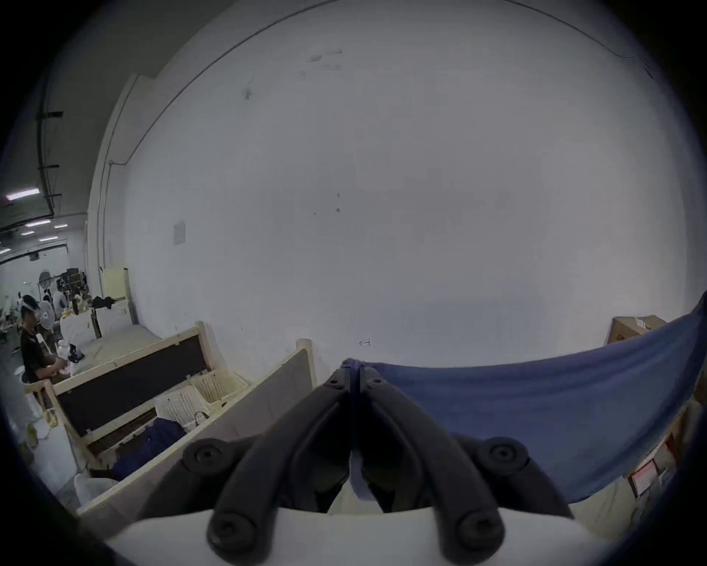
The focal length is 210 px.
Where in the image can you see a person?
(33,344)

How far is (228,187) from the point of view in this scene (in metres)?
0.955

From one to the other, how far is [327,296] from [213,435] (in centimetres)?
66.3

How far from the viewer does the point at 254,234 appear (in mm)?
942

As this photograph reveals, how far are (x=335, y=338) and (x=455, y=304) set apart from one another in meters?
0.517

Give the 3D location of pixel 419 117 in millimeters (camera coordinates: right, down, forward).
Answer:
(249, -634, 608)

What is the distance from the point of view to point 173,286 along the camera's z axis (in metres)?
1.349

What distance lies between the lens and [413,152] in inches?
25.62

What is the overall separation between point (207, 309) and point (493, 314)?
1.608 m

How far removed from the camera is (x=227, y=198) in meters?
0.970

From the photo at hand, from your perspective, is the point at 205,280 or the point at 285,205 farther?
the point at 205,280

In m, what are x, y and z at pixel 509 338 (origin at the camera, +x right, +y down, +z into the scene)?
(0.608, 0.212, 0.659)

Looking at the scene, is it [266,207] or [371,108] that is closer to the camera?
[371,108]

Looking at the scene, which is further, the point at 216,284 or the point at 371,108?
the point at 216,284

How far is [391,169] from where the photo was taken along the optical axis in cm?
69.1

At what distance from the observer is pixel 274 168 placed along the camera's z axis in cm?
84.1

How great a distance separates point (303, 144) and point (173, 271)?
1.460m

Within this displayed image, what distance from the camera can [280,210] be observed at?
871 mm
